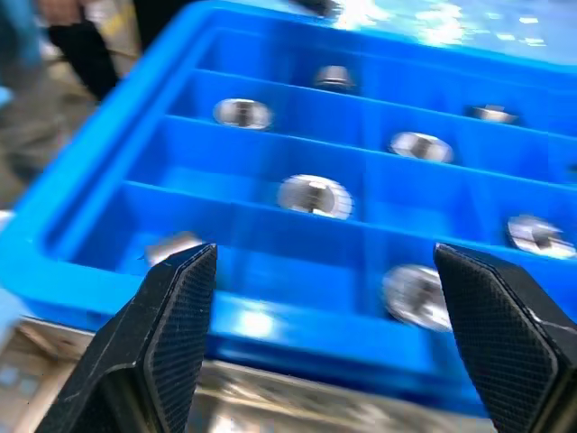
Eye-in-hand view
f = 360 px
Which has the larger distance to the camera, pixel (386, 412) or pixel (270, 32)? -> pixel (270, 32)
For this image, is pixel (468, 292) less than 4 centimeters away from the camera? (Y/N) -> N.
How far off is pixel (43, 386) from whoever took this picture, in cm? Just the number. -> 12.0
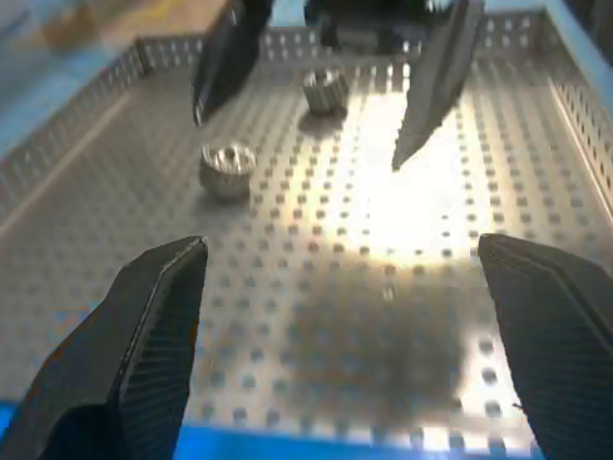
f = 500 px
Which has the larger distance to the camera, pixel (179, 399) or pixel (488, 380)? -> pixel (488, 380)
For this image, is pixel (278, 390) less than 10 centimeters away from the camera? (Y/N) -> N.
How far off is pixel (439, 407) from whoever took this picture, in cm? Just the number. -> 19.1
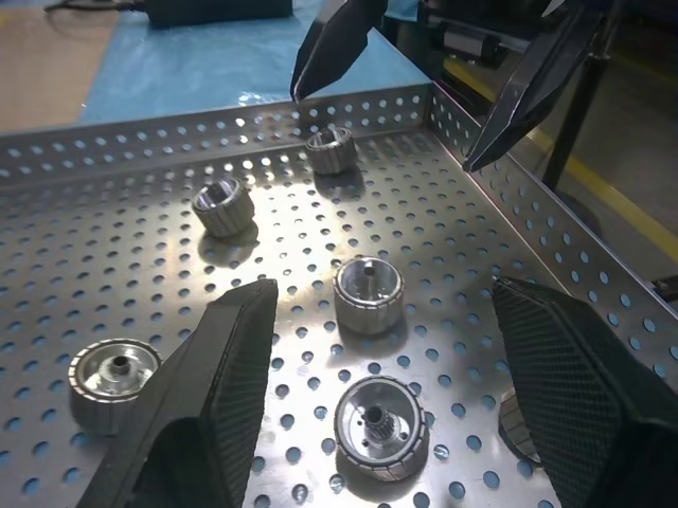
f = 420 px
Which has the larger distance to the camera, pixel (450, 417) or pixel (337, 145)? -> pixel (337, 145)
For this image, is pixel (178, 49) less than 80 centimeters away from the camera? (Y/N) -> Y.
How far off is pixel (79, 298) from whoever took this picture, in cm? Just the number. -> 23.3
